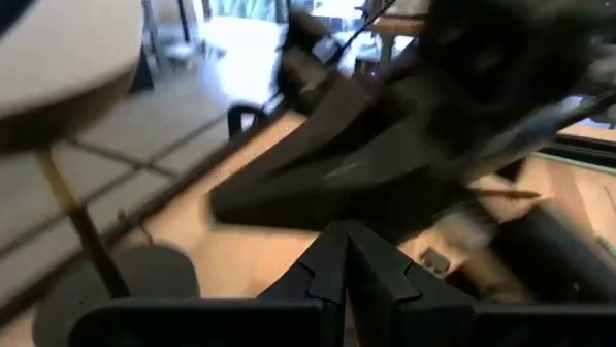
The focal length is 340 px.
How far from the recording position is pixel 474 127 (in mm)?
132

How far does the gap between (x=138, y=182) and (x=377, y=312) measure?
2224 millimetres

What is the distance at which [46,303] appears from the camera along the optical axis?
332 mm

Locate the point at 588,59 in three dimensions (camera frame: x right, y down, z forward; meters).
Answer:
(0.094, -0.038, 0.108)

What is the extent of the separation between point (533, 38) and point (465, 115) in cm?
3.4

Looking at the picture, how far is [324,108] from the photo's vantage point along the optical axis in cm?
13.6

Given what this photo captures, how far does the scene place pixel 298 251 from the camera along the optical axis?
426mm

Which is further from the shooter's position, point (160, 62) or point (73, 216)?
point (160, 62)

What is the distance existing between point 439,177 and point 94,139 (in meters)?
2.888

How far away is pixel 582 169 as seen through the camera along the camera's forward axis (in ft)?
1.898

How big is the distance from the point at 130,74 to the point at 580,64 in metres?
0.237

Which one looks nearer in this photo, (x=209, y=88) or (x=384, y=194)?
(x=384, y=194)

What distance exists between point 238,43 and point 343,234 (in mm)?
5153

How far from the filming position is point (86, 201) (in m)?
1.873

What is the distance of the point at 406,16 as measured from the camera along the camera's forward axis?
1918mm

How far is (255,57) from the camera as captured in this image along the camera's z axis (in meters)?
4.306

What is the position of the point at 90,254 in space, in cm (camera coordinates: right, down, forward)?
(-19.7, 7.3, 30.3)

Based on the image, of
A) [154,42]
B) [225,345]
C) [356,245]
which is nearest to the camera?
[225,345]

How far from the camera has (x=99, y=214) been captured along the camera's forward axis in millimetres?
1788

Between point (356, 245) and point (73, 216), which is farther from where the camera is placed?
point (73, 216)

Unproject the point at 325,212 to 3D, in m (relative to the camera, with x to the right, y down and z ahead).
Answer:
(0.006, 0.014, 0.120)

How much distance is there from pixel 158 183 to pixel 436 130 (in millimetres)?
2119

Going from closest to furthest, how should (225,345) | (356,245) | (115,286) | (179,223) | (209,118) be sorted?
(225,345)
(356,245)
(115,286)
(179,223)
(209,118)
